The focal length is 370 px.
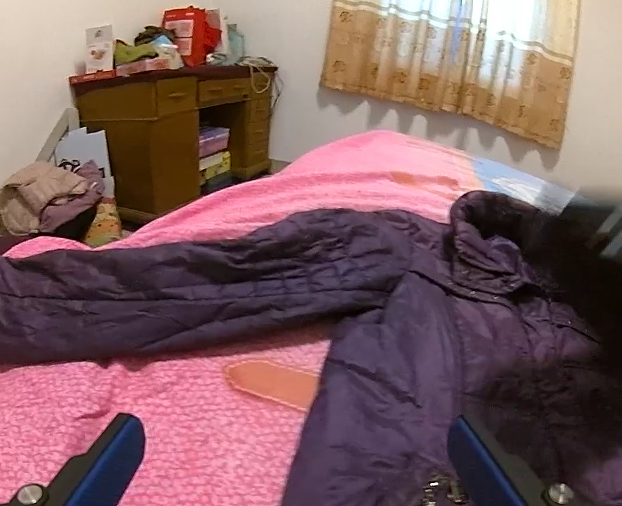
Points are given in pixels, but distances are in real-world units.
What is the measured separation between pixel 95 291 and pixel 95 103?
5.175 feet

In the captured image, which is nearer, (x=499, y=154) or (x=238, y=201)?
(x=238, y=201)

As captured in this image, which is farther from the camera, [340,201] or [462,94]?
[462,94]

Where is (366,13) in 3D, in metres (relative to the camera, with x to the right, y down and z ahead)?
(0.331, -1.409, 1.765)

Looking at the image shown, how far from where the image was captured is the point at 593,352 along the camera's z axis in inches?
10.71

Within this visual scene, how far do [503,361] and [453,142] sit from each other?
6.525 ft

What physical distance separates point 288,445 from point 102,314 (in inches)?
6.12

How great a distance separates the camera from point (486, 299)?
0.33 m

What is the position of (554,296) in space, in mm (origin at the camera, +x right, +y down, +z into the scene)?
(270, 37, 336)

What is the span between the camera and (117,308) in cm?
22.8

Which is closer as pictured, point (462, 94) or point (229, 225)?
point (229, 225)

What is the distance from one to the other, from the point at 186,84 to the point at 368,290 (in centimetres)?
150.1

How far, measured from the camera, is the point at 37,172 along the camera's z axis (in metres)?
1.17

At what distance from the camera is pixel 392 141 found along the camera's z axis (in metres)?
1.10

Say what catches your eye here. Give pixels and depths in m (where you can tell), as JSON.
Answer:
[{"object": "curtained window", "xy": [453, 16]}, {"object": "dark purple padded jacket", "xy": [423, 384], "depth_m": 0.220}, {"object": "wooden desk", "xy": [174, 141], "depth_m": 1.485}]

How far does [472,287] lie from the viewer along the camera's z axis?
1.099ft

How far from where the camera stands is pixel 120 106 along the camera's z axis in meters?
1.32

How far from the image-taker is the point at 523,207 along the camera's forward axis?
41.1 cm
